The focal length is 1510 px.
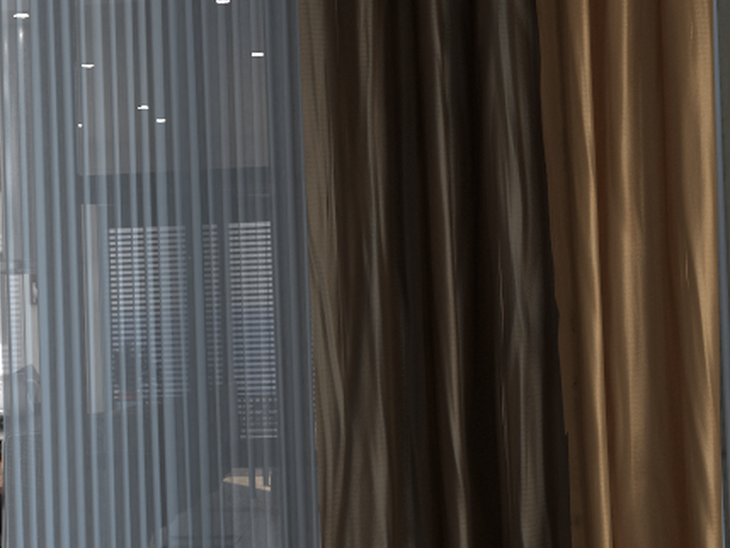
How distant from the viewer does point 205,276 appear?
2484mm

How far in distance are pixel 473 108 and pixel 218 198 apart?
0.44 m

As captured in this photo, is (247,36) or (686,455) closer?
(686,455)

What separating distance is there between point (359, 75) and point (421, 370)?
18.3 inches

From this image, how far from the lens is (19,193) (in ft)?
8.21

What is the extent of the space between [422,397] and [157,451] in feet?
1.46

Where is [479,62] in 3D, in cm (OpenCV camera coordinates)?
(17, -33, 239)

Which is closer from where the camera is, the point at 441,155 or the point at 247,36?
the point at 441,155

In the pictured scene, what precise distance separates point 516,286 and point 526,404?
181mm

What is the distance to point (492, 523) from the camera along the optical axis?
2367 mm

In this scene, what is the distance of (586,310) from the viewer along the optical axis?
2.33 m

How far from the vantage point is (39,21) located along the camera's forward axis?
2508 mm

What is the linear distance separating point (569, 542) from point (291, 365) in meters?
0.51

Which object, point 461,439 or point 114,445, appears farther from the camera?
point 114,445

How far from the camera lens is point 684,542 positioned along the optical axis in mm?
2333

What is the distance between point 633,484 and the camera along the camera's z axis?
2370 millimetres

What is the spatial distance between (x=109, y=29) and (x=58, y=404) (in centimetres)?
63

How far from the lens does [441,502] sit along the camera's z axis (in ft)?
7.63

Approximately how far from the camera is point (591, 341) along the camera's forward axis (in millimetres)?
2328

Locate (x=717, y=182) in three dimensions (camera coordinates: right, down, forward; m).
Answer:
(0.54, -0.14, 2.42)

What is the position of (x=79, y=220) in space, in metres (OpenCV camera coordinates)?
(-0.48, -0.09, 2.49)
